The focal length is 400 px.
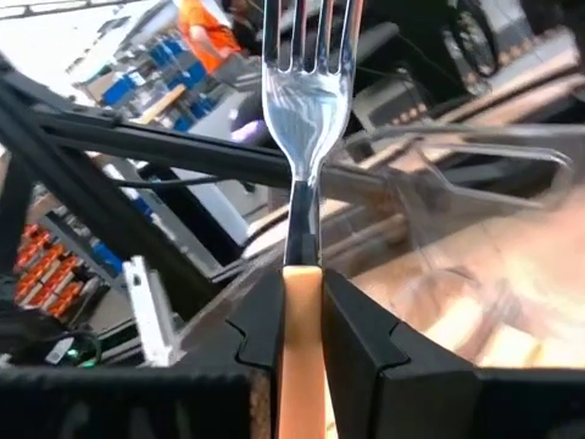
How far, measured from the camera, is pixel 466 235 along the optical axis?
0.932 ft

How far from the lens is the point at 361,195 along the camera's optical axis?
302 mm

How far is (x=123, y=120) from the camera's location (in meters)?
0.269

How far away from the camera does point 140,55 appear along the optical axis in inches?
129.10

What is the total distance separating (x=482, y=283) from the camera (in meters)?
0.245

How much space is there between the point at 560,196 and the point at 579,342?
0.110 m

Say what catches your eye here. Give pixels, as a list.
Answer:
- orange-handled fork [302, 134]

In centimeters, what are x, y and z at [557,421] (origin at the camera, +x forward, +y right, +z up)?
(3.7, 2.4, -1.8)

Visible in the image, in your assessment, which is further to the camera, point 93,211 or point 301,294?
point 93,211

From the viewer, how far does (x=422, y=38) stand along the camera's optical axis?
2.082 feet

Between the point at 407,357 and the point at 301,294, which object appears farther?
the point at 301,294

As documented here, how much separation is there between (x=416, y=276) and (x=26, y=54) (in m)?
3.773

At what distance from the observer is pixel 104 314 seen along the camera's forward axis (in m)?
2.519

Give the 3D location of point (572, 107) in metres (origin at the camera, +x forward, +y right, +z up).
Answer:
(0.293, 0.195, 0.078)

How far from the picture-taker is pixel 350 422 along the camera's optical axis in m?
0.079

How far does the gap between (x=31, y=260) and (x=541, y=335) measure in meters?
3.299

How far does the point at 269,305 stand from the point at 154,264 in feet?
0.823

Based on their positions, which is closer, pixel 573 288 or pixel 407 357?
pixel 407 357
